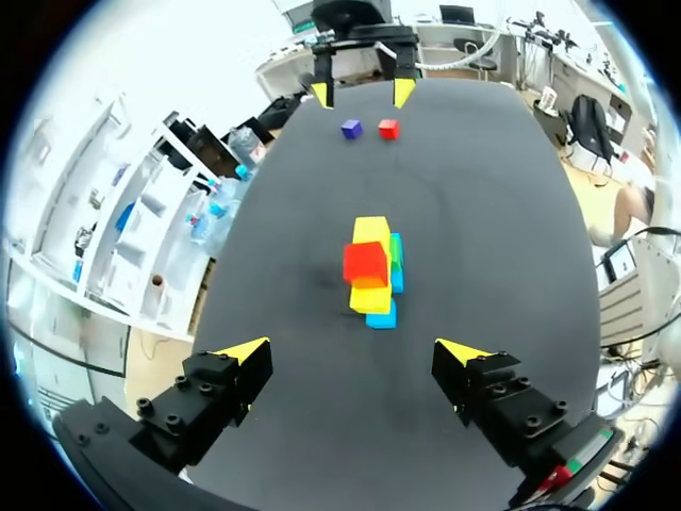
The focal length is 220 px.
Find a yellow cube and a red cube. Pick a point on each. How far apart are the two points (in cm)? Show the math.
Yellow cube: at (365, 300), depth ≈ 19.2 cm
Red cube: at (365, 260), depth ≈ 17.4 cm
Gap across the image ≈ 3.5 cm
Depth gap = 19.2 - 17.4 = 1.8 cm
Total distance = sqrt(gap across the image^2 + depth gap^2) = sqrt(3.5^2 + 1.8^2) = 3.9 cm
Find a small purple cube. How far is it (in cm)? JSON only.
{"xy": [351, 128], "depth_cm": 40.2}
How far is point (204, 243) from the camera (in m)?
1.123
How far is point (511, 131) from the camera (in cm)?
32.2
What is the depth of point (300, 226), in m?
0.369
